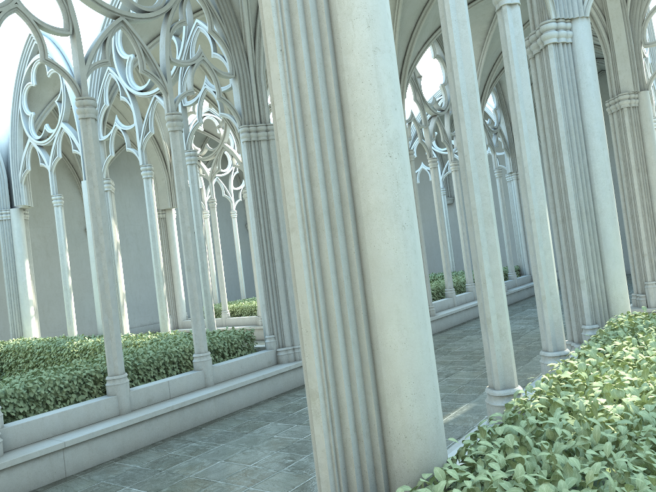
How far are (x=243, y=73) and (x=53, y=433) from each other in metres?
5.75

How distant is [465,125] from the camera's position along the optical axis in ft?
12.6

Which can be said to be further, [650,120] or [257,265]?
[650,120]

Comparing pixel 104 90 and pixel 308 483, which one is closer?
pixel 308 483

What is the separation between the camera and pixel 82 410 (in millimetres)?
6156

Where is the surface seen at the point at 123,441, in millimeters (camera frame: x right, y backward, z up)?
(-2225, -6175, -2120)

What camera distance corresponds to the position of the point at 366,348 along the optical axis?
91.8 inches

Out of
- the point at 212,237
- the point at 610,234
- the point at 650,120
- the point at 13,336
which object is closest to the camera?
the point at 610,234

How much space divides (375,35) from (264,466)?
417cm

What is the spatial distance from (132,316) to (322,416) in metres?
20.3

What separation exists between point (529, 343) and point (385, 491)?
322 inches

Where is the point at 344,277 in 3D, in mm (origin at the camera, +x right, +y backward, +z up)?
(69, -2325, -127)

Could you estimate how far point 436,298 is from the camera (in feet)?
46.2

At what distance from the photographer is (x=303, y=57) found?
2.33 m

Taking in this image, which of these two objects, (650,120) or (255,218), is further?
(650,120)

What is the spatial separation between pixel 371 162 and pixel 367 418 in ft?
3.45

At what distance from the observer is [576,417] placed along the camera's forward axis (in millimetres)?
3000

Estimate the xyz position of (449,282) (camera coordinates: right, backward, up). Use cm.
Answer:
(298, -1397, -89)

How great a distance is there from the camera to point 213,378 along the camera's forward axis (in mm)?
7613

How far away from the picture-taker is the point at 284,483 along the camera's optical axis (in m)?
4.77

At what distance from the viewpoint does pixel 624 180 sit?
32.8 feet

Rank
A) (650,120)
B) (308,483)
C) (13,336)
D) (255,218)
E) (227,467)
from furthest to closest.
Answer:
(13,336)
(650,120)
(255,218)
(227,467)
(308,483)

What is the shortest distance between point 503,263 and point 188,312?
13.4 meters
